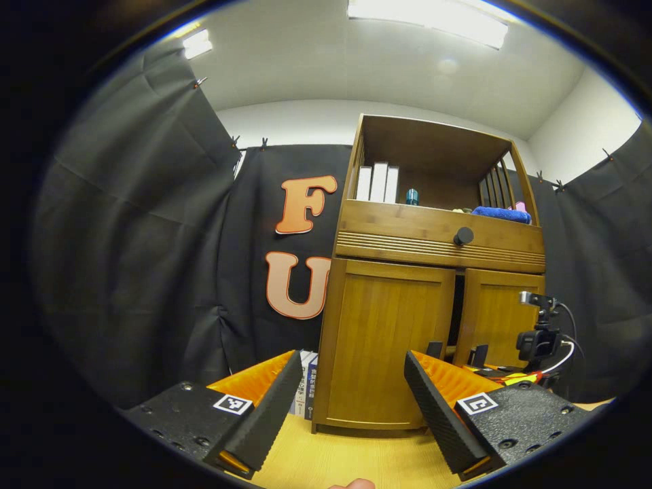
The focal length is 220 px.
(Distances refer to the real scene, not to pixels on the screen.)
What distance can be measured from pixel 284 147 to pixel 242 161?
0.277 meters

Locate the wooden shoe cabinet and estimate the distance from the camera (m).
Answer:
(429, 255), 0.430 m

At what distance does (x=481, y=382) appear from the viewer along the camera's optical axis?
2.86 inches

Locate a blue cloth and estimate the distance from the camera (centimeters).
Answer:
(500,214), 44.1 centimeters

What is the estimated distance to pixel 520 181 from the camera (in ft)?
1.526

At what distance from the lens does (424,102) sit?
71.28 inches

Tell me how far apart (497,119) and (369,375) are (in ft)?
9.940

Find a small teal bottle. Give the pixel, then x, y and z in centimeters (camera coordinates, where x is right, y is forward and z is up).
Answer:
(412,197), at (30.9, 72.5, 19.8)

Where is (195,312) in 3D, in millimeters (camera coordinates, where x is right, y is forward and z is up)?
(-582, 788, -324)

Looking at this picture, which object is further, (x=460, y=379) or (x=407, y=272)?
(x=407, y=272)

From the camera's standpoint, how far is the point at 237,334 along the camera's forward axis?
905 millimetres

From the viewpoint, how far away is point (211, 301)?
0.870 metres

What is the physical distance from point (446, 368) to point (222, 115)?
3.368 metres

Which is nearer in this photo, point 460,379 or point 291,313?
point 460,379

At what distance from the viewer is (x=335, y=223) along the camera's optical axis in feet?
2.915

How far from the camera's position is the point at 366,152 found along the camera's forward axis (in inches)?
32.95

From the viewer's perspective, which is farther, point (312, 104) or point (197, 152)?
point (312, 104)

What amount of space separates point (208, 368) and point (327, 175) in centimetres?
117.9

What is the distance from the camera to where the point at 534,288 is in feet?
0.992

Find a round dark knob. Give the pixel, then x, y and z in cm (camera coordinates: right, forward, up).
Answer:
(463, 236), at (28.8, 39.2, 2.2)

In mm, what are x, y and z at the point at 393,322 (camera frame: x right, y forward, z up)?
(138, 412, -188)
